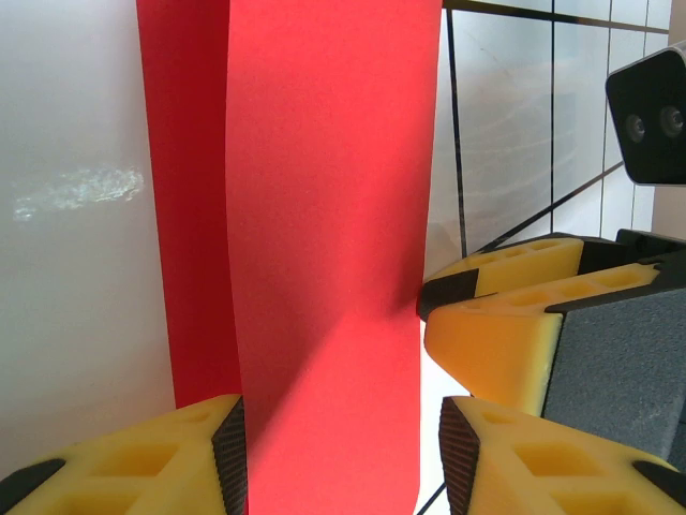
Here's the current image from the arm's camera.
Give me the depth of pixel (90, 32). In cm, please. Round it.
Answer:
8 centimetres.
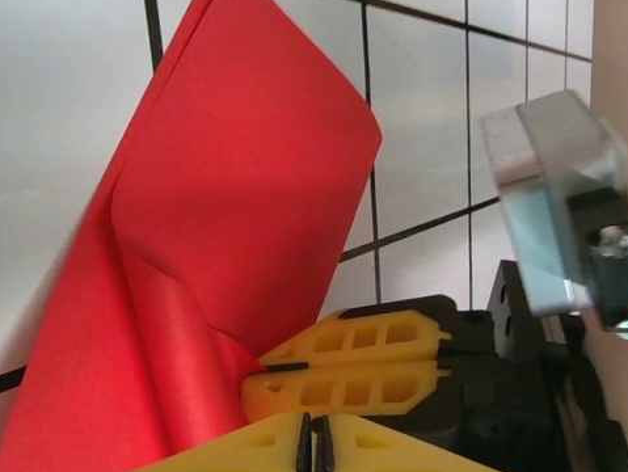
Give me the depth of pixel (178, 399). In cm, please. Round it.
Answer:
14 centimetres.
